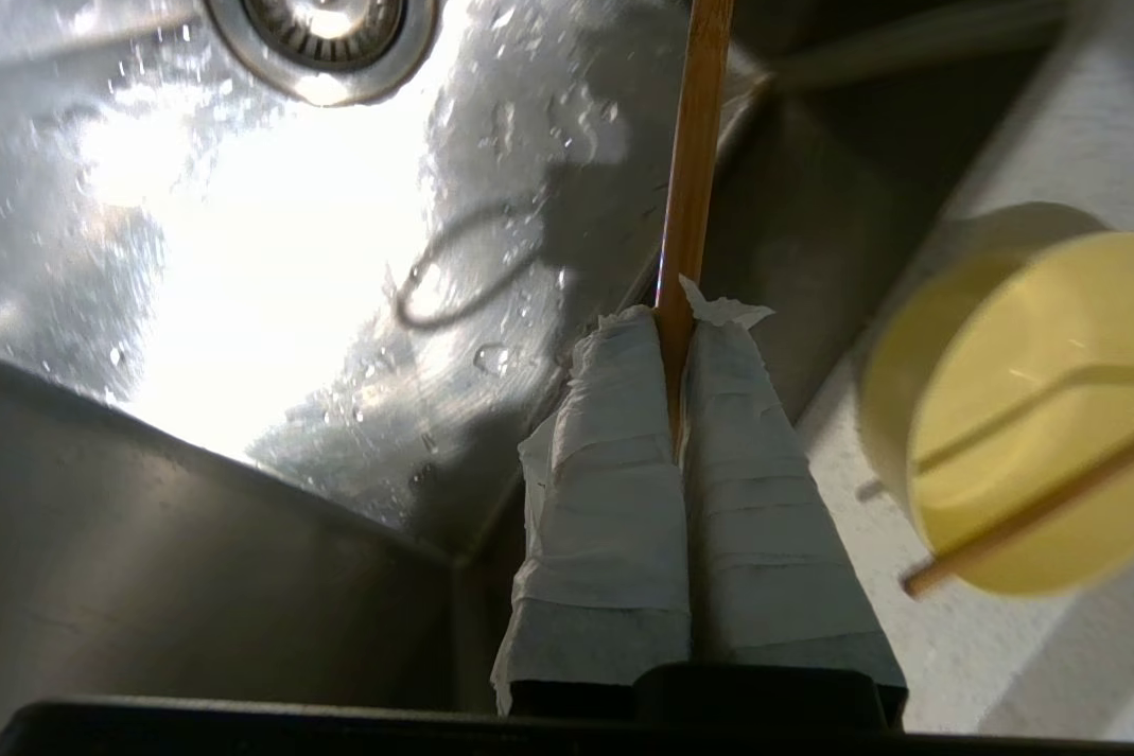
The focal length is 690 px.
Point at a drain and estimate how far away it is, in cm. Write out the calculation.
Location: (333, 44)
Opposite edges: (231, 48), (425, 48)
Size in pixels = 425 − 231 = 194 px
Actual size ≈ 10.0 cm
Distance from the camera = focal length × actual size / size in pixels = 690 × 10.0 / 194 = 35.6 cm
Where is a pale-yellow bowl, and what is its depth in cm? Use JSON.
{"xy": [1060, 340], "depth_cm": 24.7}
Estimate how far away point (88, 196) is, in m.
0.359
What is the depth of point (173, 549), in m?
0.386
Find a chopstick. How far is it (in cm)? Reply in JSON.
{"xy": [1054, 499], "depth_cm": 21.4}
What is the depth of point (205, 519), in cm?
39.9
